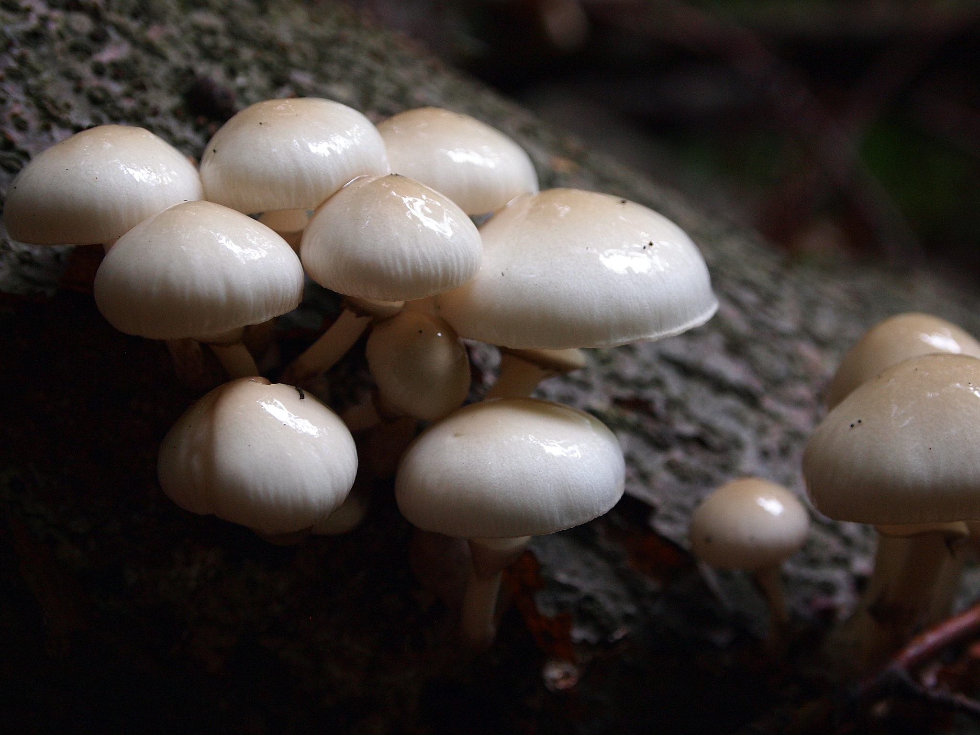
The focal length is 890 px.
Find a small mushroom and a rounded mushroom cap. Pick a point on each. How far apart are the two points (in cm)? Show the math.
Small mushroom: pixel (506, 486), depth ≈ 14.9 cm
Rounded mushroom cap: pixel (580, 275), depth ≈ 15.7 cm
Offset across the image ≈ 3.8 cm
Depth offset = 15.7 - 14.9 = 0.8 cm
Total distance = √(offset across the image² + depth offset²) = √(3.8² + 0.8²) = 3.9 cm
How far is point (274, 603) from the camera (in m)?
0.187
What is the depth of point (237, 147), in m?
0.156
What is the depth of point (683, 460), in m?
0.230
